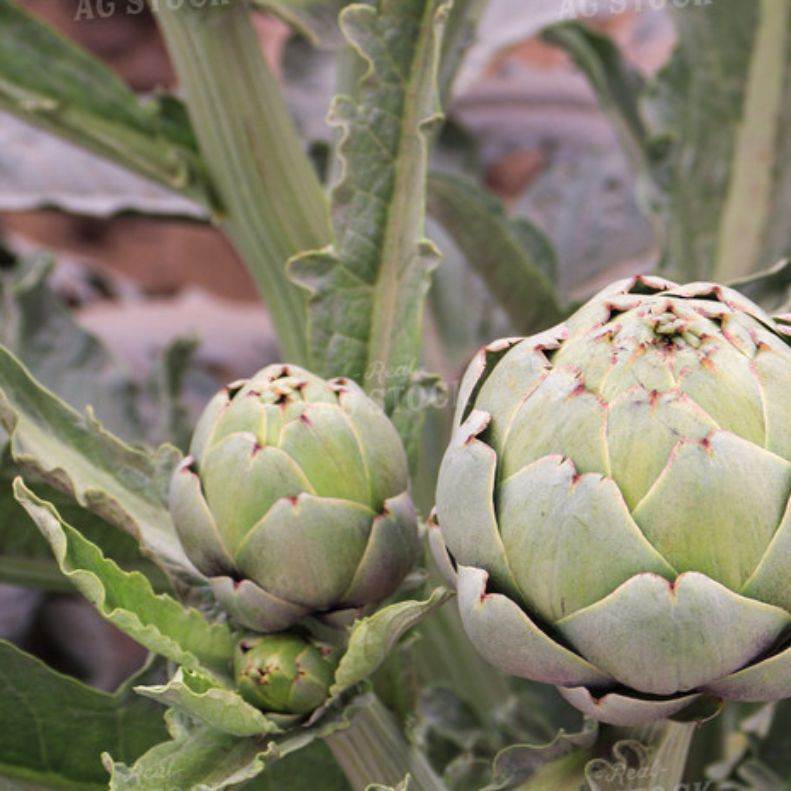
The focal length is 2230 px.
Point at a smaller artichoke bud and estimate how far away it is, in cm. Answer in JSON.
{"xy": [295, 500], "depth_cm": 46.7}
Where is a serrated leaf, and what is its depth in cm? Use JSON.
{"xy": [55, 432], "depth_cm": 51.7}
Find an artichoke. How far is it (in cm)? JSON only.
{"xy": [667, 503], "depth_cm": 43.2}
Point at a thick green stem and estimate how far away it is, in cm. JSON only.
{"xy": [237, 120], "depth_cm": 59.2}
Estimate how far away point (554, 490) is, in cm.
43.6
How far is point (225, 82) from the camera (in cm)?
58.8
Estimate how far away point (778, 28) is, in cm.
66.5
